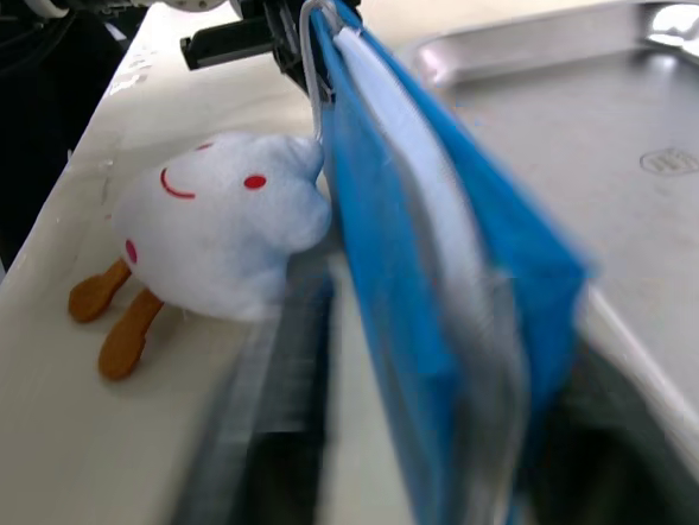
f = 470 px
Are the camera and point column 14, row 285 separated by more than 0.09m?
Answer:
Yes
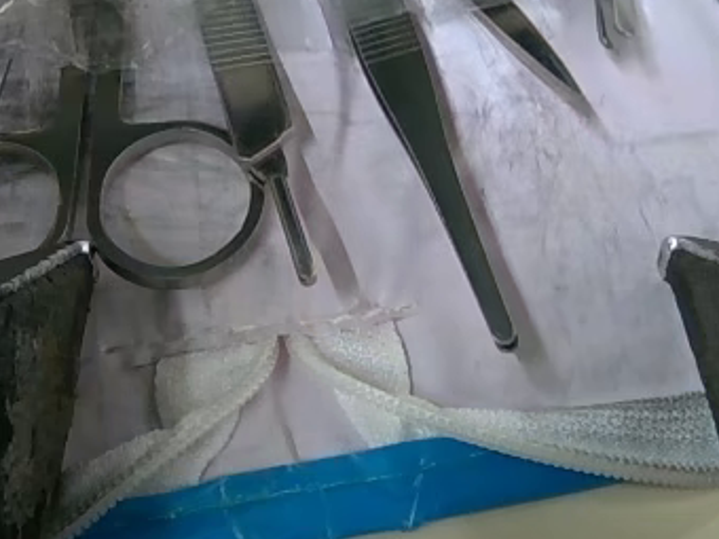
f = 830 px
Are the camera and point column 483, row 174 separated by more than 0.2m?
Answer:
No
